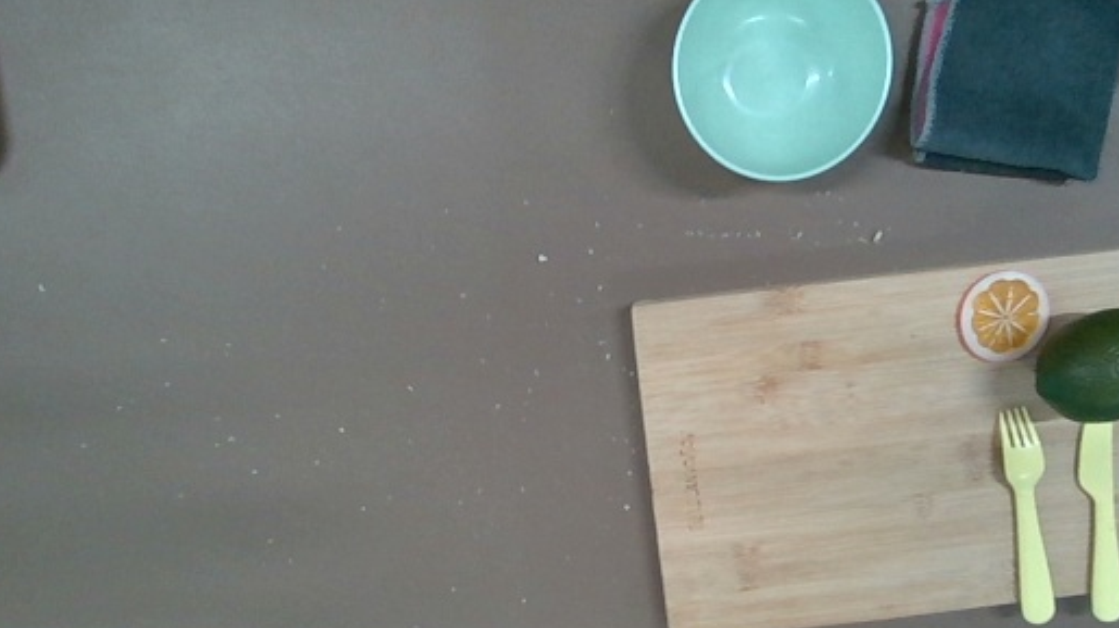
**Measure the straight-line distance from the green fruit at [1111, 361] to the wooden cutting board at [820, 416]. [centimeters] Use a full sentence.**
The straight-line distance between the green fruit at [1111, 361] and the wooden cutting board at [820, 416] is 17.0 centimeters.

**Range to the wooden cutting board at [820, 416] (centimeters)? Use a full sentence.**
Measured from the camera, the wooden cutting board at [820, 416] is 54.3 centimeters away.

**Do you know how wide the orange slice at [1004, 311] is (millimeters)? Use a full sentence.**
The orange slice at [1004, 311] is approximately 56 millimeters in width.

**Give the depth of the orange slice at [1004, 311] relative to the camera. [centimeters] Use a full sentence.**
Relative to the camera, the orange slice at [1004, 311] sits at a depth of 52.4 centimeters.

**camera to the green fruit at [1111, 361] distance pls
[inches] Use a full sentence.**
In camera coordinates, the green fruit at [1111, 361] has a depth of 18.9 inches.

